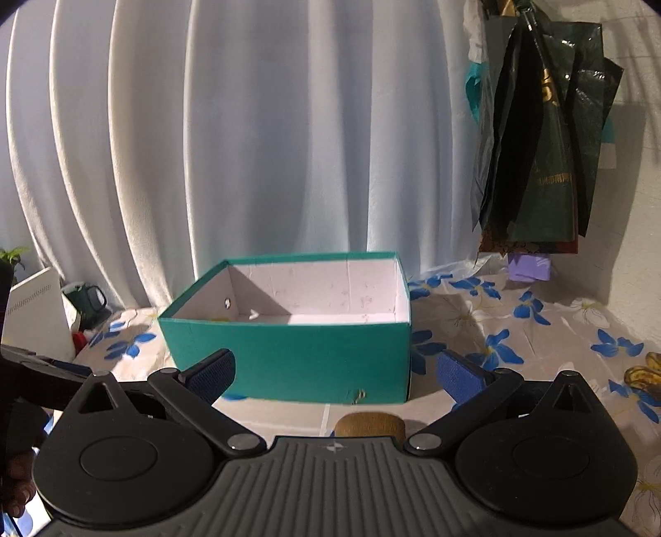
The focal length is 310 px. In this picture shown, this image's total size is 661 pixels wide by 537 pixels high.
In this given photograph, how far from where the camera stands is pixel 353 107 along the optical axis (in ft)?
1.623

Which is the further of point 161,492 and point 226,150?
point 226,150

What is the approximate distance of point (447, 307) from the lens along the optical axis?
1.644ft

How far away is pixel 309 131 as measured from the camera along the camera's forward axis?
1.668ft

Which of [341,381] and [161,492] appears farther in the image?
[341,381]

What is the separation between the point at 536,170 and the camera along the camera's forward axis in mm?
326

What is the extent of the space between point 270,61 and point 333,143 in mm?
195

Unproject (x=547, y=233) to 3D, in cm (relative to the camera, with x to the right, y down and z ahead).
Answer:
(28.2, -5.9, 33.6)

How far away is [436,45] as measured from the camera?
43.5 cm

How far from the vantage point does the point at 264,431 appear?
0.968 ft

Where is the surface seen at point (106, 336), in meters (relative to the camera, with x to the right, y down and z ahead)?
(-0.457, 0.116, 0.487)

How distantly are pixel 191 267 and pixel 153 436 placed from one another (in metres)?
0.567

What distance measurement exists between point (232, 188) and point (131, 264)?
0.285 m

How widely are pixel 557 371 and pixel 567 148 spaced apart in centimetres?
28.8

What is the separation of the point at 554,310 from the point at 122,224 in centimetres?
84.9

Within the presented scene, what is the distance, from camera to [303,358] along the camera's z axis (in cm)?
30.3

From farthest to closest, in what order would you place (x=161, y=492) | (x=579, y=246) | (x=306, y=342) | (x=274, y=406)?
(x=579, y=246)
(x=274, y=406)
(x=306, y=342)
(x=161, y=492)

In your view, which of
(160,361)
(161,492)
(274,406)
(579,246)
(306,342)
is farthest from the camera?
(579,246)

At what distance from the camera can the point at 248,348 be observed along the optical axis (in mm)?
307

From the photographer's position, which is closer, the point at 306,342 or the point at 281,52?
the point at 306,342

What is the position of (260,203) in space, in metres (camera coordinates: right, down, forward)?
(-0.135, -0.137, 0.543)

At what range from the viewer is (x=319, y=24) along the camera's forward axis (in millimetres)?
412

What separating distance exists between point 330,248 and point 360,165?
0.170m
